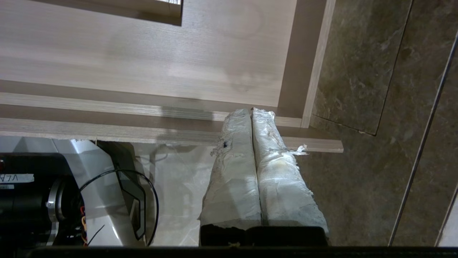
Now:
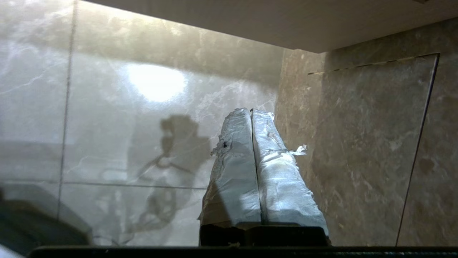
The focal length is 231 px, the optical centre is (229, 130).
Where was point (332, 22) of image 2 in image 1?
out of view
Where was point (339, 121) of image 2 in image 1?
[342, 39]
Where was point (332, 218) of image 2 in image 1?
[334, 121]
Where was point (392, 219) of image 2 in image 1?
[378, 104]
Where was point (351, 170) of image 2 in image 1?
[350, 77]
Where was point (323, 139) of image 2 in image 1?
[329, 59]
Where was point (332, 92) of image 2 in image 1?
[338, 15]
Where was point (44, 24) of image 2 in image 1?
out of view
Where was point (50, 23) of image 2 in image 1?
out of view
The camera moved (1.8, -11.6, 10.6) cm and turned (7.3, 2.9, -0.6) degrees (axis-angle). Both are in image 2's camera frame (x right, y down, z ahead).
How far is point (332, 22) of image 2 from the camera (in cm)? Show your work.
Same point in image 1: out of view, so can't triangulate
Estimated depth ≈ 32.6 cm
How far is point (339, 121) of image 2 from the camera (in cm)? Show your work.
Same point in image 1: (342, 39)
Lens distortion: small
Without the rotation = (342, 39) rotated by (-7.3, -2.9, 0.6) degrees = (324, 74)
Parallax in y = 74 - 121 = -47 px
Pixels from centre = 74 - 130 = -56 px
Depth = (focal length · move down - pixels from centre · move ahead) / parallax = (231 · (-11.6) - (-56) · 10.6) / (-47) = (-2679.6 - (-593.6)) / (-47) = -2086 / (-47) = 44.4 cm
